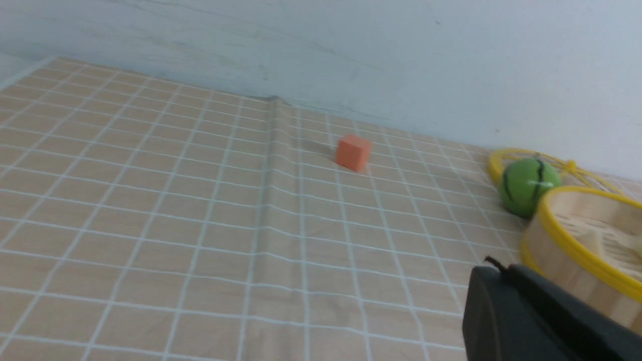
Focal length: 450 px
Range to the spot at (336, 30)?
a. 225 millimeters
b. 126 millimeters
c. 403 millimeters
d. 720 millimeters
d. 720 millimeters
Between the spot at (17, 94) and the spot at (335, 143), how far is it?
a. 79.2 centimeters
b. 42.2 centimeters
b. 42.2 centimeters
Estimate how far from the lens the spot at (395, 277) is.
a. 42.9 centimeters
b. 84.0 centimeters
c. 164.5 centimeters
a. 42.9 centimeters
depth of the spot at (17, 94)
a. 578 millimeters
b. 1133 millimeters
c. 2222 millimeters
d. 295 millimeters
a. 578 millimeters
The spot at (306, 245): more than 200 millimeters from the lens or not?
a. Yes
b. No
a. Yes
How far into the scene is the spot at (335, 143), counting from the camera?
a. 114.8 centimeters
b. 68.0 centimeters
b. 68.0 centimeters
